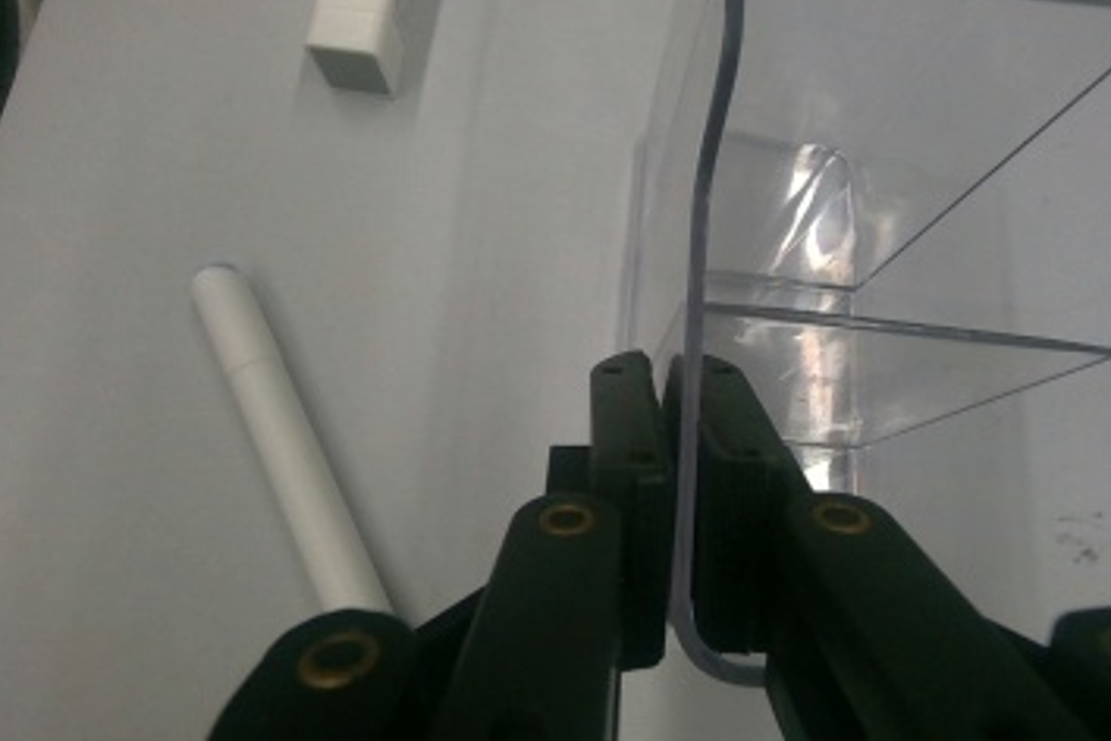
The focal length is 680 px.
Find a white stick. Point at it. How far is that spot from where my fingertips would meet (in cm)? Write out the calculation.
Where the fingertips would meet: at (641, 403), depth ≈ 11.2 cm
White stick: at (334, 557), depth ≈ 14.9 cm
Ahead = object depth − fingertip depth = 14.9 − 11.2 = 3.7 cm
Right of the fingertips ≈ -6.4 cm
Down from the fingertips ≈ 3.6 cm
Straight-line distance = √(ahead² + right² + down²) = √(3.7² + (-6.4)² + 3.6²) = 8.2 cm
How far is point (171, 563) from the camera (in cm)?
15.8
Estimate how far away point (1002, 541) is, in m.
0.170
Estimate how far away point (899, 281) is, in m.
0.181
